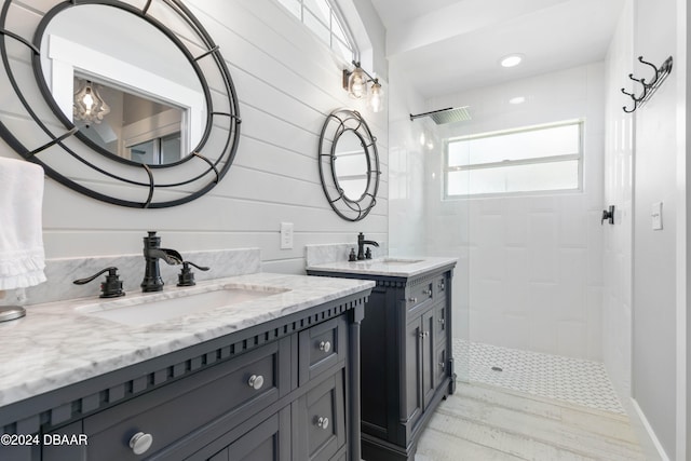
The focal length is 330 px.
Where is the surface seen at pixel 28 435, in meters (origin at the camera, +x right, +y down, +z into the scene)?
(-0.38, 0.24, 0.40)

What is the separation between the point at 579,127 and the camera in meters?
2.79

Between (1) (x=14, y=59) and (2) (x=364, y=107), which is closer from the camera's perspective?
(1) (x=14, y=59)

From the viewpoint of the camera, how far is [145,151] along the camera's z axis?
104cm

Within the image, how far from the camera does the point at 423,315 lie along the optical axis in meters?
1.76

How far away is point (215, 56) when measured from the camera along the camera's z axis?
1254 mm

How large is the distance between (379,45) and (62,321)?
251cm

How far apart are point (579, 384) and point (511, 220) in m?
1.35

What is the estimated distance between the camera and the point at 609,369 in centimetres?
239

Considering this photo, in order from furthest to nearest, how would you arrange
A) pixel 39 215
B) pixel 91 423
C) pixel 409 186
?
1. pixel 409 186
2. pixel 39 215
3. pixel 91 423

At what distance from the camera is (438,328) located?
2021 mm

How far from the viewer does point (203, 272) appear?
1.18 metres

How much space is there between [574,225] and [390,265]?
1.86 m

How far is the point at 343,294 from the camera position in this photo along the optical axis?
3.21 feet

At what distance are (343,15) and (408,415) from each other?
7.78 ft

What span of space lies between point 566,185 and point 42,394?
11.0ft

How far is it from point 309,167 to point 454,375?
1.66 metres

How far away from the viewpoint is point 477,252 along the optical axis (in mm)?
3113

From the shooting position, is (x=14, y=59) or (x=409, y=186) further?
(x=409, y=186)

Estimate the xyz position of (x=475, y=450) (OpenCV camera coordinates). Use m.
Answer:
(0.65, 1.09, 1.65)

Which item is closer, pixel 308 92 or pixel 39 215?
pixel 39 215

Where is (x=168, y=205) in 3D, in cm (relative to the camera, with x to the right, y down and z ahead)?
(-58, -8, 109)

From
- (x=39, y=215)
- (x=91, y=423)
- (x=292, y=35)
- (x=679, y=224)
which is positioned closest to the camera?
(x=91, y=423)
